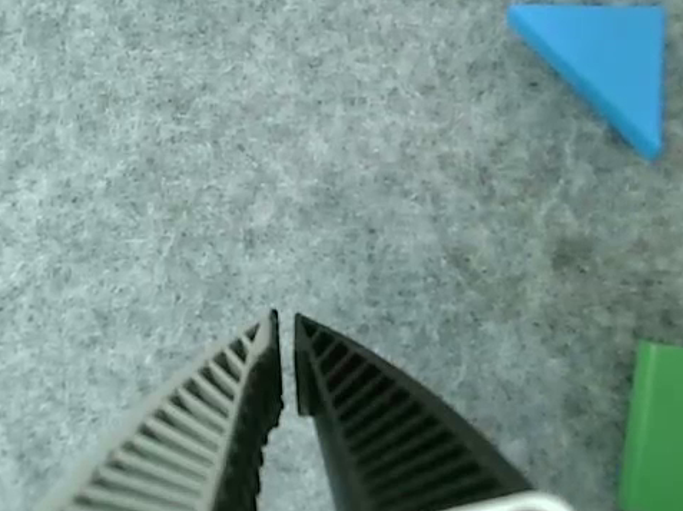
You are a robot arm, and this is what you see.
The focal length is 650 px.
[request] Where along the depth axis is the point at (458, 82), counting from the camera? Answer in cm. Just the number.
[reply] 16.0
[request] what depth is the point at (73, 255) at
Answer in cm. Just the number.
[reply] 17.1
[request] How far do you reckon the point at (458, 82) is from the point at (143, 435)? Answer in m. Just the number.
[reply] 0.112
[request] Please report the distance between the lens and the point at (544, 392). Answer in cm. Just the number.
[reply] 14.5
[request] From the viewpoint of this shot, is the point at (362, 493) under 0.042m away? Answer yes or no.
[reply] no
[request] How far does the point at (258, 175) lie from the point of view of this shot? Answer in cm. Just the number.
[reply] 16.6
